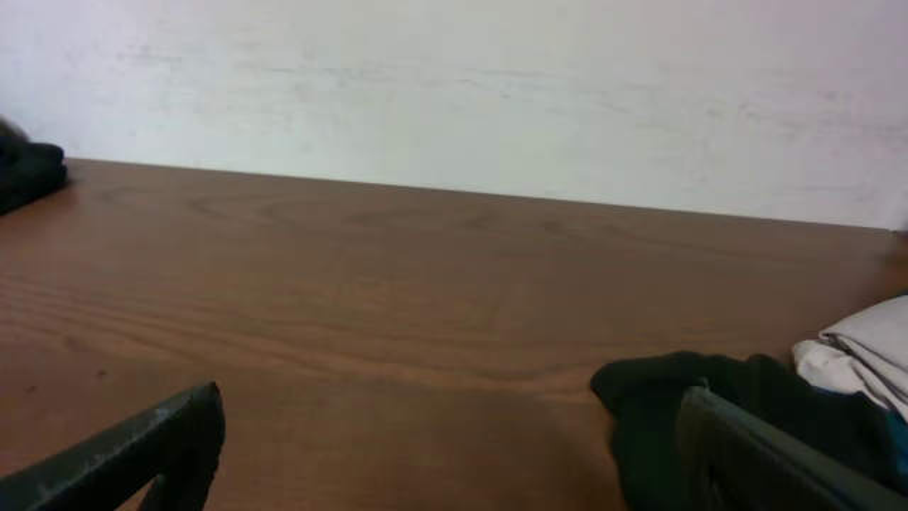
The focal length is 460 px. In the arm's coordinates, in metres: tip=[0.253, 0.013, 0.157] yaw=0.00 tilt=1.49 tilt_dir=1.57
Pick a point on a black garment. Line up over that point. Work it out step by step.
Black garment: at (833, 420)
Where the gripper would land: below the image
Offset right in the image ≈ 0.240 m
Offset up in the image ≈ 0.133 m
Image right, in the arm's axes = (cos(yaw), sin(yaw)) = (cos(0.00), sin(0.00)) = (1.000, 0.000)
Image up, in the arm's axes = (-sin(yaw), cos(yaw)) = (0.000, 1.000)
Move = offset right × image right + offset up × image up = 0.240 × (1.000, 0.000) + 0.133 × (0.000, 1.000) = (0.240, 0.133) m
New position = tip + move = (0.253, 0.013) + (0.240, 0.133) = (0.493, 0.146) m
Distance to move = √(0.240² + 0.133²) = 0.274 m
Lined up before the move (within 0.02 m)? 0.274 ≥ 0.02, so no
